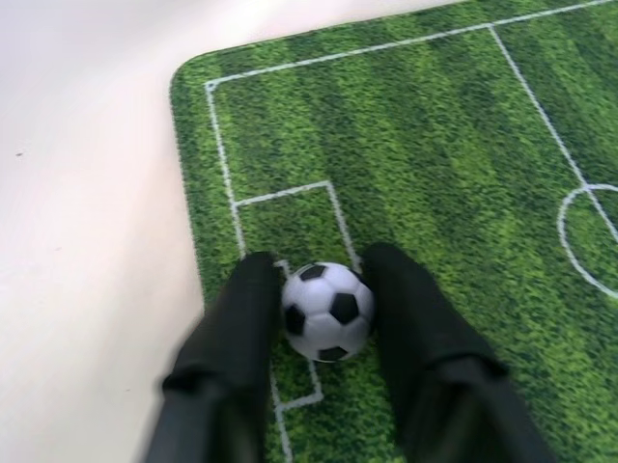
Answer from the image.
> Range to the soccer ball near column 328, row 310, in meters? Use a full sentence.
The range from the camera to the soccer ball near column 328, row 310 is 0.080 meters.
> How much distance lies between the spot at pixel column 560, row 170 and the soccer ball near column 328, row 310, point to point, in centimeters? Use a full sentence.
A string stretched from the spot at pixel column 560, row 170 to the soccer ball near column 328, row 310 would measure 8.8 centimeters.
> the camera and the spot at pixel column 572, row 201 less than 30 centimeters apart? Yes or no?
yes
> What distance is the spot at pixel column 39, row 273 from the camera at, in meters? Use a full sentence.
The camera sees the spot at pixel column 39, row 273 at a depth of 0.111 meters.
